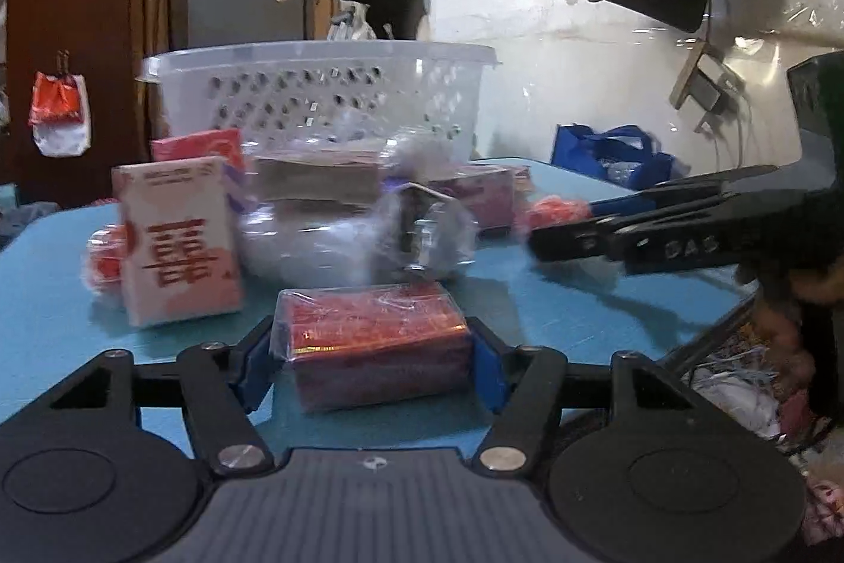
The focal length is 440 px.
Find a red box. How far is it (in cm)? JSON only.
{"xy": [374, 347], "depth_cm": 12.1}
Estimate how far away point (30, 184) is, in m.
1.940
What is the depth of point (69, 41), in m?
1.837
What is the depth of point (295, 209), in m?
0.198
